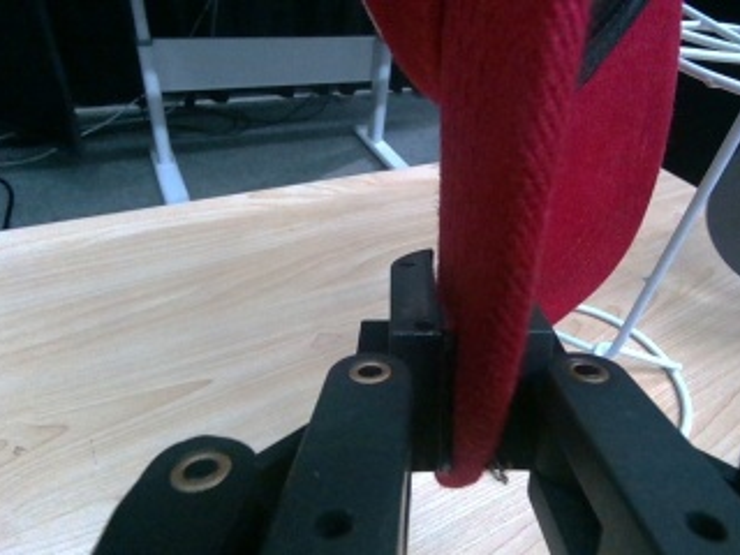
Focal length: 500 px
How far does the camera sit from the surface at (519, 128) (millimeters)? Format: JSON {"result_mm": 61}
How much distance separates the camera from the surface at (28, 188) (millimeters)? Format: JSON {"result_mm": 1502}
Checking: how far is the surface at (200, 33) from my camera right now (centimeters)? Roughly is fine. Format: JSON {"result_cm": 169}
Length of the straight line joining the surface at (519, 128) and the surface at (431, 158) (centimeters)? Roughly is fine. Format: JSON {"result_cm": 190}
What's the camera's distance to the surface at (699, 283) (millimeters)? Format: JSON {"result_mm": 414}
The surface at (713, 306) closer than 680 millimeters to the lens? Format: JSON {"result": true}
